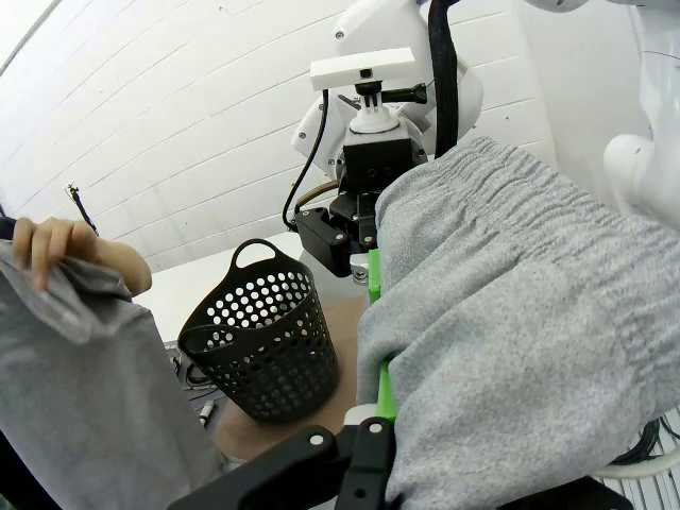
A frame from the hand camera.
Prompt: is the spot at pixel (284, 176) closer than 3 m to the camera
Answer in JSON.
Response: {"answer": true}

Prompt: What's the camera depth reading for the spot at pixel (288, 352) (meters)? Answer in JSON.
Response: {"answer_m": 0.54}

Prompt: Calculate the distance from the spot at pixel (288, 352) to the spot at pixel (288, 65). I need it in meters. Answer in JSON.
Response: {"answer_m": 1.47}

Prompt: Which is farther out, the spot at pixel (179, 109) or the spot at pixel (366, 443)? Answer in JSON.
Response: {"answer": "spot at pixel (179, 109)"}

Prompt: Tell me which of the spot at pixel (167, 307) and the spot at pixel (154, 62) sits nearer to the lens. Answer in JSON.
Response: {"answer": "spot at pixel (167, 307)"}

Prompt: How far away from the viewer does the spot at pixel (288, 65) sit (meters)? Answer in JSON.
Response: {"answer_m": 1.59}

